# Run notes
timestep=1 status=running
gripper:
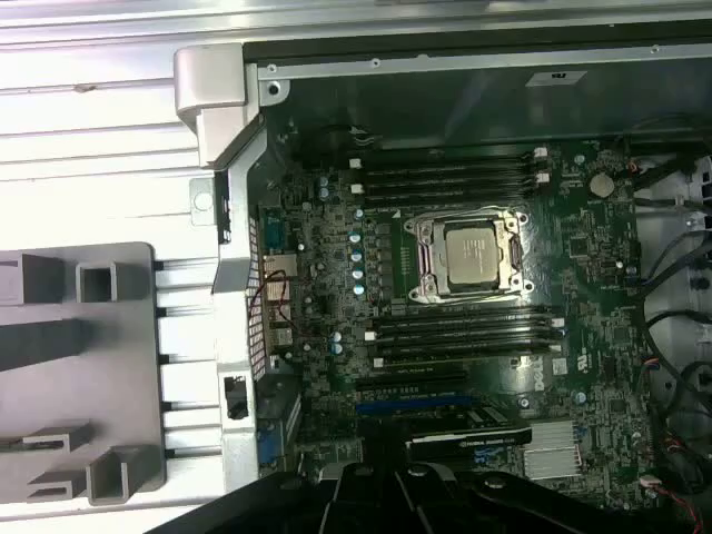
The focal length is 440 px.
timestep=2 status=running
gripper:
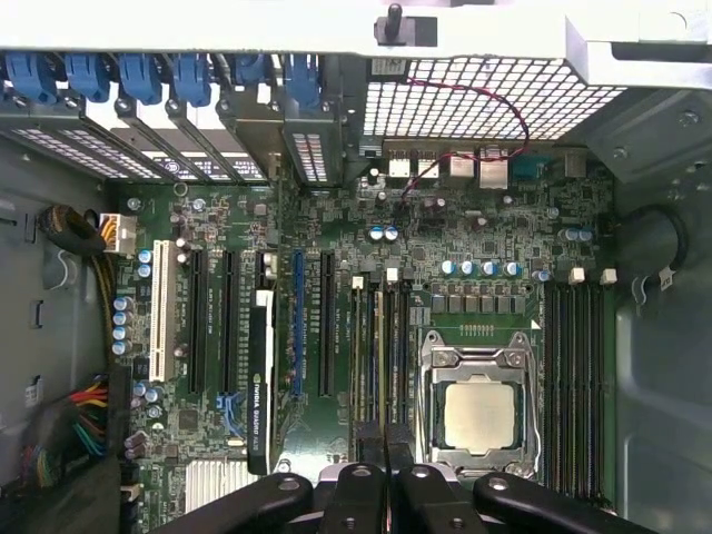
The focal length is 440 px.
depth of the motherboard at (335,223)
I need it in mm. 284 mm
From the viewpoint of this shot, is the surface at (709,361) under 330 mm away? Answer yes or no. yes
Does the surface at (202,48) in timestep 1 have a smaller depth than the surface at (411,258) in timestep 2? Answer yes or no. yes
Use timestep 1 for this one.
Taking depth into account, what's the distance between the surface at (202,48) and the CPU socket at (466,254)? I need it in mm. 235 mm
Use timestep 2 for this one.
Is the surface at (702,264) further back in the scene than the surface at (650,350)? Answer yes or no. no
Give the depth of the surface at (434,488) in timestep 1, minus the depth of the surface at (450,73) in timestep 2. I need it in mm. -71 mm
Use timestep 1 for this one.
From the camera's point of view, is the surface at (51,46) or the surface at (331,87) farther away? the surface at (51,46)
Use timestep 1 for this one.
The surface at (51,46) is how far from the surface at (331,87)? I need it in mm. 311 mm
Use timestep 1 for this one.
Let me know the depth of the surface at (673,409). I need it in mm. 358 mm
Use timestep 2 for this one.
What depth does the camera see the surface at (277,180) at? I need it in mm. 216 mm
